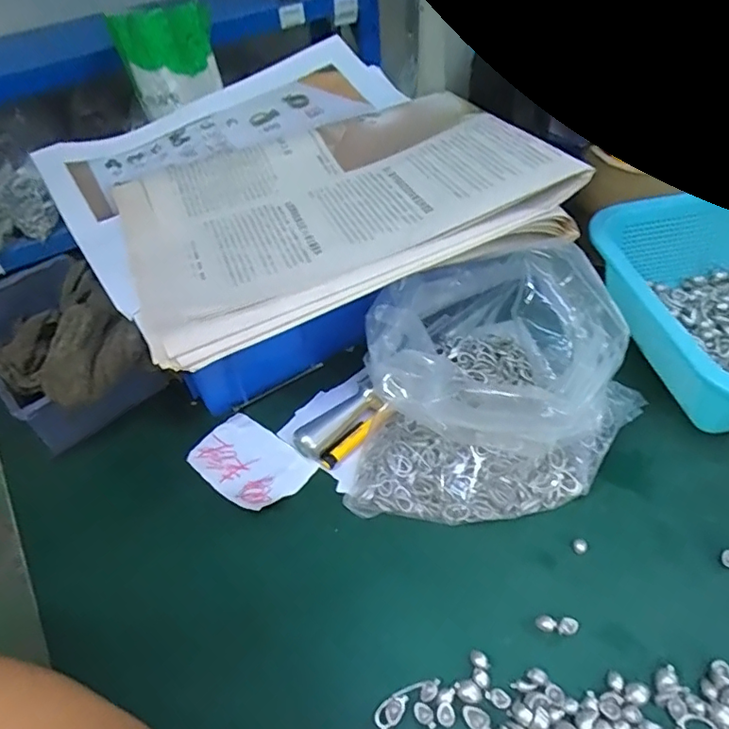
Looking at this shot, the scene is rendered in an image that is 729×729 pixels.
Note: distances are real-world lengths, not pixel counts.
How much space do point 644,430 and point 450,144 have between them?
237mm

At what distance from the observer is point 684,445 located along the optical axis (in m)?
0.35

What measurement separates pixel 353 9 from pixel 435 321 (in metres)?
1.55

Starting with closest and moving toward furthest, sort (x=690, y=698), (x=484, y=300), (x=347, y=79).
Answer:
1. (x=690, y=698)
2. (x=484, y=300)
3. (x=347, y=79)

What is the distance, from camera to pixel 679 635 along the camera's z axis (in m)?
0.28

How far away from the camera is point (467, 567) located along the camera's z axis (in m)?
0.31

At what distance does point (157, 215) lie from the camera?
0.37 m

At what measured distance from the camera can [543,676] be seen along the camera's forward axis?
0.27m

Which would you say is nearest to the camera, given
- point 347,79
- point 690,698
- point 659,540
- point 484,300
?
point 690,698

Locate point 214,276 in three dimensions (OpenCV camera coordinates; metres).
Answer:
(-0.091, -0.054, 0.332)

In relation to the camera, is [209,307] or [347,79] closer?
[209,307]

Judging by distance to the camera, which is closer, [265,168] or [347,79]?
[265,168]

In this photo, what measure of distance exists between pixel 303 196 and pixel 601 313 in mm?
208

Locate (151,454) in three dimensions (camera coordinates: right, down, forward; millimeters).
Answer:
(-147, 62, 377)

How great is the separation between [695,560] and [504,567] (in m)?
0.10

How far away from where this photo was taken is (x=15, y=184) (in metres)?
1.94

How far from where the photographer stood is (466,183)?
347 millimetres

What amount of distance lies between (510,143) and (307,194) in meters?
0.14

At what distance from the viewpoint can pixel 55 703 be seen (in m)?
0.23

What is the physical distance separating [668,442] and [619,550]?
3.41 inches

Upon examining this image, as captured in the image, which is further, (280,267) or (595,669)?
(280,267)

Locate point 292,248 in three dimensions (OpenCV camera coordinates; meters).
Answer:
(-0.045, -0.072, 0.342)

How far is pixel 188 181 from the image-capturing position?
15.83 inches
